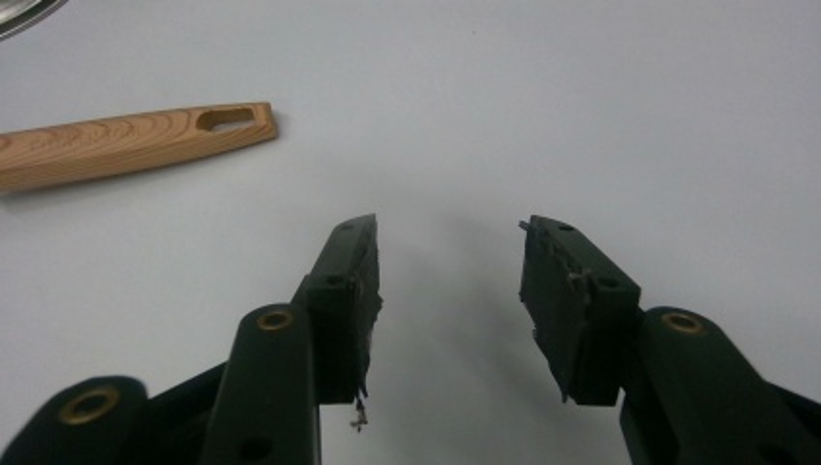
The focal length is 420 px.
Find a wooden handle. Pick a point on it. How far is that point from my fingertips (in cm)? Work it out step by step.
Where the fingertips would meet: at (443, 256), depth ≈ 11.2 cm
Wooden handle: at (124, 144), depth ≈ 16.3 cm
Ahead = object depth - fingertip depth = 16.3 - 11.2 = 5.1 cm
Right of the fingertips ≈ -12.0 cm
Down from the fingertips ≈ -4.1 cm
Total distance = √(ahead² + right² + down²) = √(5.1² + (-12.0)² + (-4.1)²) = 13.7 cm
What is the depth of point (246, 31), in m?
0.22
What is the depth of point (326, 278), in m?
0.08
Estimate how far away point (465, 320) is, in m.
0.15
